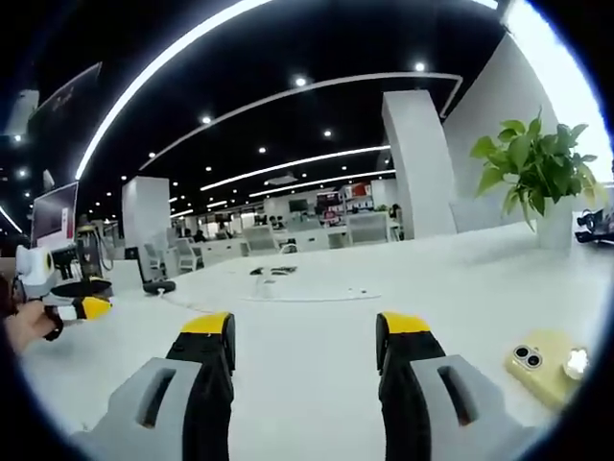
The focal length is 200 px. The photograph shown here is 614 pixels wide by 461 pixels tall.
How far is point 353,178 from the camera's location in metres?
4.541

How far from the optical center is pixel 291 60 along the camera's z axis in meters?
1.841

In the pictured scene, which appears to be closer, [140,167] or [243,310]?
[243,310]

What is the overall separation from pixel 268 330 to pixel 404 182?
2.552m

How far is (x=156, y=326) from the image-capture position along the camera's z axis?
0.853 ft

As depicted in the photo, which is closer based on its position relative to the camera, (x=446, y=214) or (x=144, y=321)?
(x=144, y=321)

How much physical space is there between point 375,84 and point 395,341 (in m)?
3.274

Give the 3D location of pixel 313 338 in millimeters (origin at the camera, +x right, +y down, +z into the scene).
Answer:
(10, 143, 237)

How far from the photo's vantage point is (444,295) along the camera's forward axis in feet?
0.912

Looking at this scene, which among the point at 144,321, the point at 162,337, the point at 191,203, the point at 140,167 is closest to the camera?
the point at 162,337

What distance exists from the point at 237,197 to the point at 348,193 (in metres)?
2.725

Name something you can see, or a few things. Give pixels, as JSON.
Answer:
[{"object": "yellow phone", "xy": [547, 362]}, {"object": "potted plant", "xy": [533, 172]}]

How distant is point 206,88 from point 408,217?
3.209 m

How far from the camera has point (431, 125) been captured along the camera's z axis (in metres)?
2.070

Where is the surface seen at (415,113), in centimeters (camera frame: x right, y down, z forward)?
(149.8, -156.6, 213.7)

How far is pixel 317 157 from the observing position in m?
4.535

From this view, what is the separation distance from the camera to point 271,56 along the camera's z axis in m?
1.723

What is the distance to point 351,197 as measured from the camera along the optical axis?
14.844 feet
